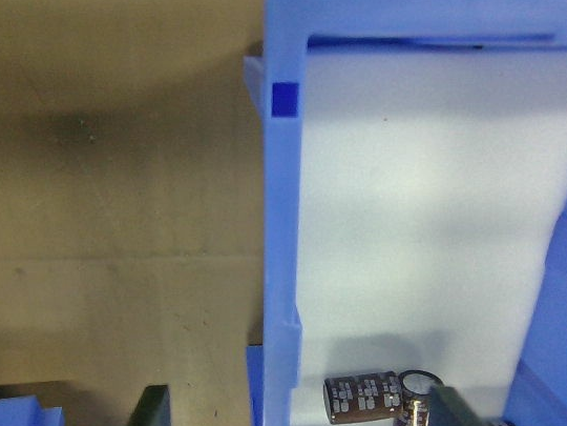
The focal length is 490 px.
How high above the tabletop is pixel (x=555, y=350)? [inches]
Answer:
1.0
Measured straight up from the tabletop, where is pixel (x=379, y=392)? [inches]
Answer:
0.7
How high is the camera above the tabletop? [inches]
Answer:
11.2
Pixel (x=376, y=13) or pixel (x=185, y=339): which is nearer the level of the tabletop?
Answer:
pixel (x=185, y=339)
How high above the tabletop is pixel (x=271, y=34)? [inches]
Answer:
5.6
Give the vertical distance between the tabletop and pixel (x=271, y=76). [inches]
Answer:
5.6
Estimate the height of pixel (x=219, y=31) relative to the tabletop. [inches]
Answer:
0.0
